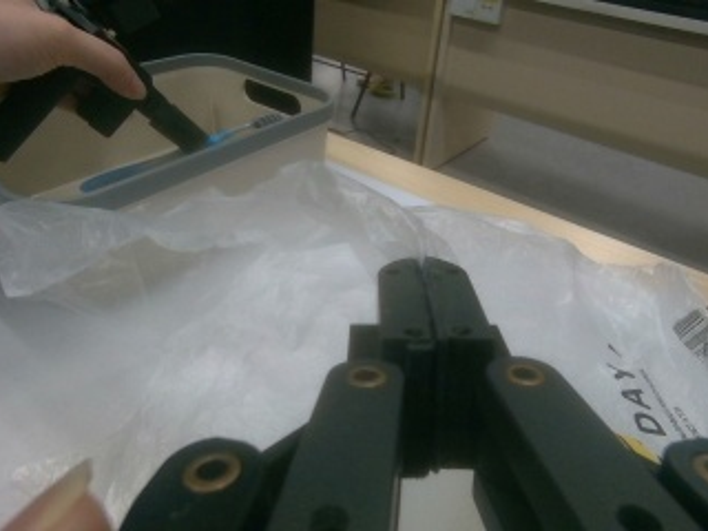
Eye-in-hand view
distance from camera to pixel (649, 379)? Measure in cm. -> 27.7 centimeters
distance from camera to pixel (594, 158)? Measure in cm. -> 222.3 centimeters
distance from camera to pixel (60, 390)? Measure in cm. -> 28.1 centimeters
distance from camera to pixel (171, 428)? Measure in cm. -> 26.4 centimeters
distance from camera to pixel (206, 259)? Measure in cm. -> 37.9 centimeters
